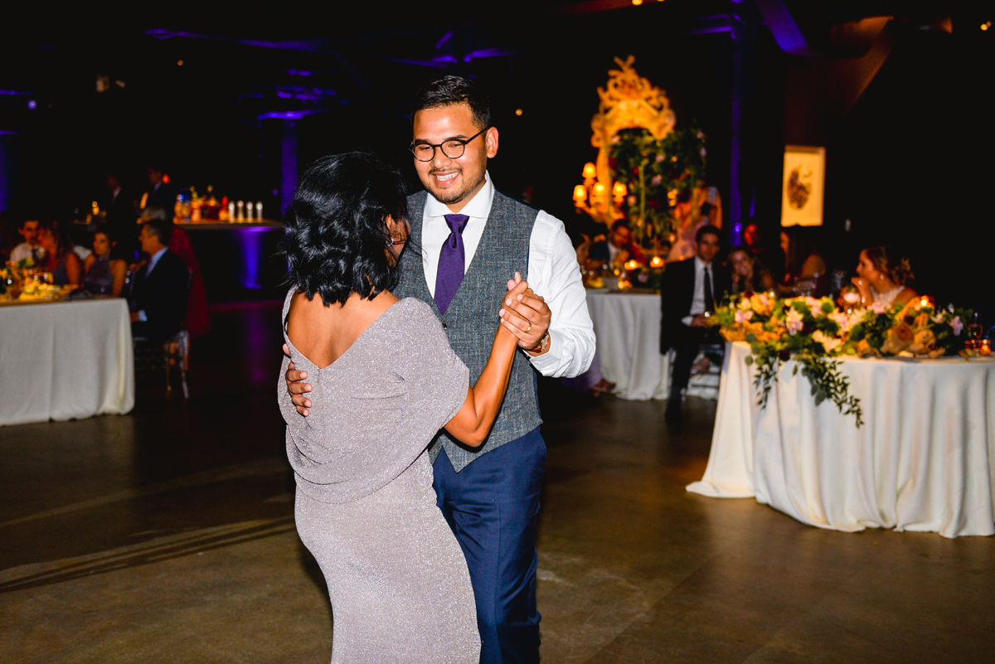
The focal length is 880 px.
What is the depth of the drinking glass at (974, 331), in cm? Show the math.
Endpoints: (977, 311), (972, 349)
Physical span ~ 17.1 cm
Span in the image = sqrt((977 - 972)**2 + (349 - 311)**2) = 38 px
Distance from the camera = focal length * physical span / span in the image = 880 * 17.1 / 38 = 396.0 cm
